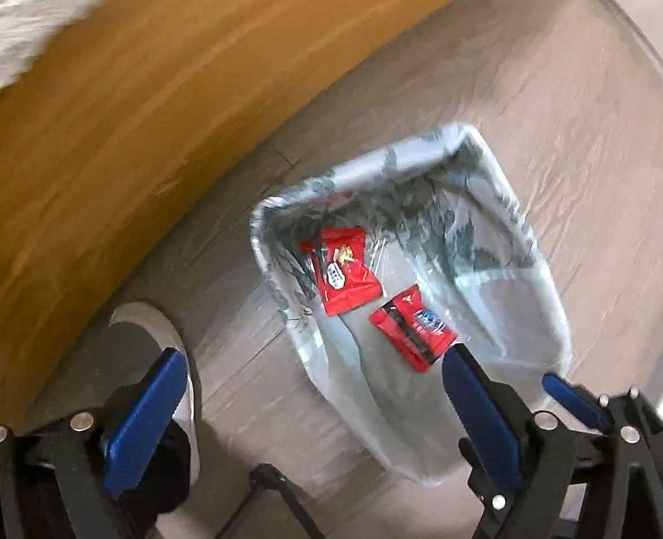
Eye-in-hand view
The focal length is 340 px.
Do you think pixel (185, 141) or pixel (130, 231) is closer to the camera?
Closer: pixel (185, 141)
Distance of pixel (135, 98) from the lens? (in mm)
It's roughly 121 mm from the lens.
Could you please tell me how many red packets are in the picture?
There are two red packets.
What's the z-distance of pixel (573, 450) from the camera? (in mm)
Somewhere near 57 mm.
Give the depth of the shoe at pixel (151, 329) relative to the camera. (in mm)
331 mm from the camera.
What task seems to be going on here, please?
It looks like a gripper is being used to put small wrapped items into, or pick them out of, a lined container.
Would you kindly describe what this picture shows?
Seen from above, a container lined with a pale, leaf-patterned material holds red wrapped packets on a wood-look floor, with black and blue gripper parts, a shoe and a wooden surface around it.
